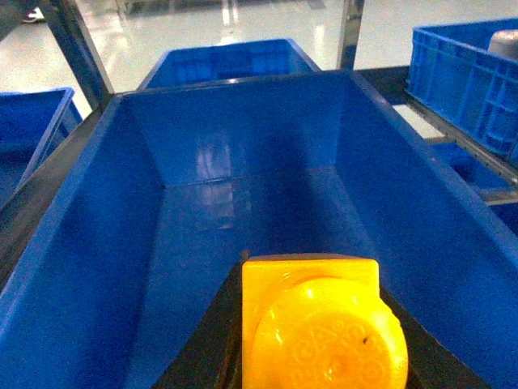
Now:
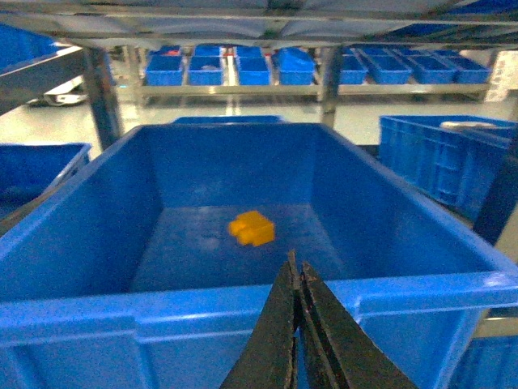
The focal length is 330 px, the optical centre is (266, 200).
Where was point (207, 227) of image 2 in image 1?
[219, 212]
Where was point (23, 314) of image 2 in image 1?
out of view
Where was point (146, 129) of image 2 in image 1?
[131, 99]
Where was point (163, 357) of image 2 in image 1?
out of view
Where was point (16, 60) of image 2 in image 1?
out of view
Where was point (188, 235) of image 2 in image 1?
[199, 224]
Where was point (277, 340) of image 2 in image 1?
on the gripper
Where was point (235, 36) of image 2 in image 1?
out of view
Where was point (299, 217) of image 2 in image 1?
[324, 188]
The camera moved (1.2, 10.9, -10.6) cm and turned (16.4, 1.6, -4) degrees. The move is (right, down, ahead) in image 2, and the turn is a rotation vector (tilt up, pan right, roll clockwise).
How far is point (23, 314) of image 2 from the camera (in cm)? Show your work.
Match in image 1: out of view, so can't triangulate
Estimated depth ~ 16.9 cm
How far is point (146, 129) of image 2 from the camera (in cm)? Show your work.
Match in image 1: (131, 99)
Lens distortion: small
With the camera's turn undone = (131, 99) rotated by (-16.4, -1.6, 4) degrees = (131, 187)
Disparity in y = 187 - 129 = 58 px
Pixels from centre = 187 - 200 = -13 px
Depth = (focal length * move down - pixels from centre * move ahead) / disparity = (330 * 10.9 - (-13) * (-10.6)) / 58 = (3597 - 137.8) / 58 = 3459.2 / 58 = 59.6 cm
